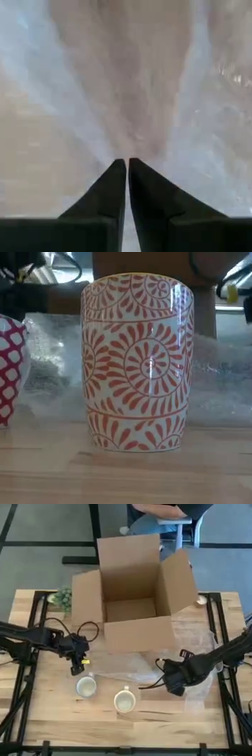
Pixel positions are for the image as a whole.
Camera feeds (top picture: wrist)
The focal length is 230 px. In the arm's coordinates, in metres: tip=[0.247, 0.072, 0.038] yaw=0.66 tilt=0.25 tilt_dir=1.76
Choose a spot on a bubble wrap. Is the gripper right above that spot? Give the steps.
Bubble wrap: at (130, 137)
Where the gripper would land: (114, 145)
Gap right in the image ≈ 0.011 m
Gap up in the image ≈ 0.006 m
Image right, in the arm's axes = (cos(yaw), sin(yaw)) = (cos(0.66), sin(0.66)) = (0.790, 0.613)
Image up, in the arm's axes = (-sin(yaw), cos(yaw)) = (-0.613, 0.790)
Move = gap right × image right + gap up × image up = 0.011 × (0.790, 0.613) + 0.006 × (-0.613, 0.790) = (0.005, 0.011) m
Goal = tip + move = (0.247, 0.072) + (0.005, 0.011) = (0.252, 0.083) m
Distance to move = √(0.005² + 0.011²) = 0.012 m
Lined up (within 0.02 m)? 0.012 < 0.02, so yes
